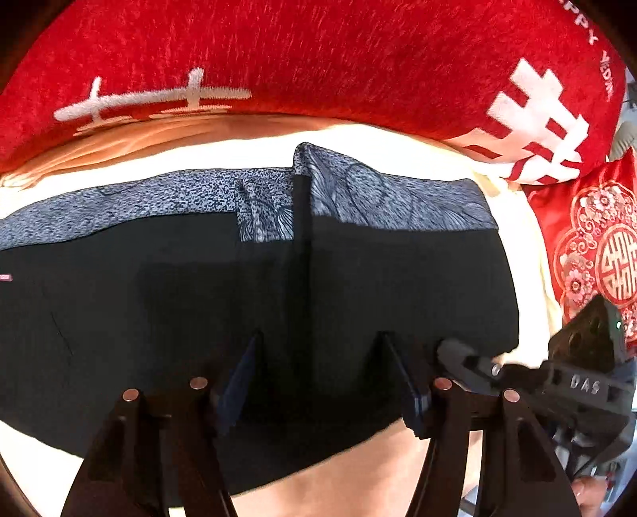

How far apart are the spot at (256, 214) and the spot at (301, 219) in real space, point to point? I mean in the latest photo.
About 0.033 metres.
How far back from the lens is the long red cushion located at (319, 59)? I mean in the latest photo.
About 0.122 metres.
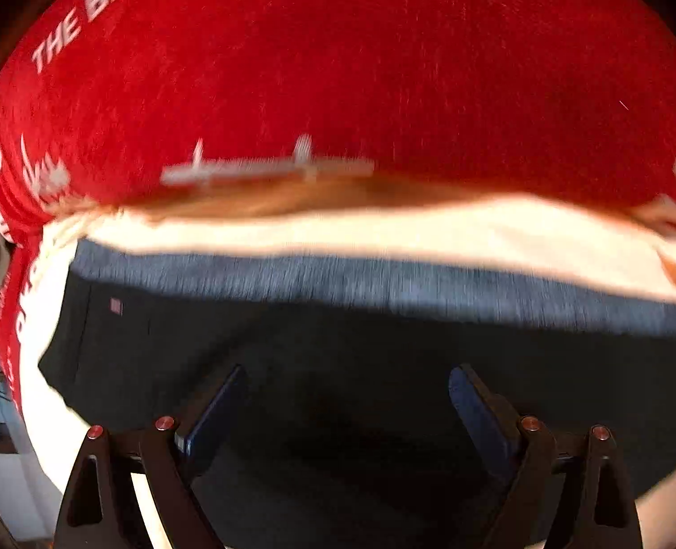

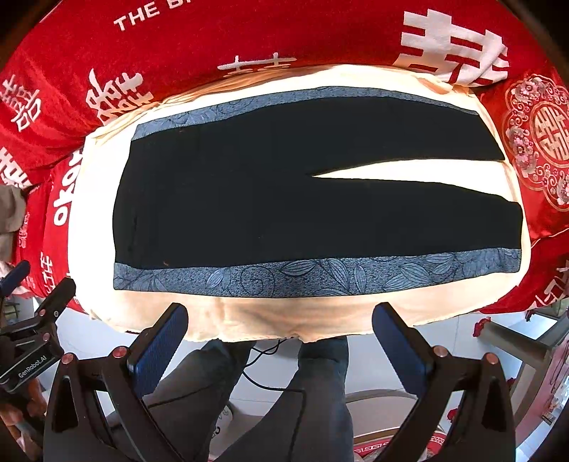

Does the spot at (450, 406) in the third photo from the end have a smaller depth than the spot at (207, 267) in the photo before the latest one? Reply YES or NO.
YES.
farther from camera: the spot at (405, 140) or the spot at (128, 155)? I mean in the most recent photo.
The spot at (128, 155).
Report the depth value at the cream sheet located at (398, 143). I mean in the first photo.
About 0.224 metres.
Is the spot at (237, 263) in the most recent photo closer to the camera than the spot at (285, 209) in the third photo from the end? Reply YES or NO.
NO.
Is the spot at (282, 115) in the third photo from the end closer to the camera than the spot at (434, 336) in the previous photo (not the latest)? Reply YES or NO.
NO.
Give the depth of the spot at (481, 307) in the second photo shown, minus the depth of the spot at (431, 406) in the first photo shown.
0.064 metres.
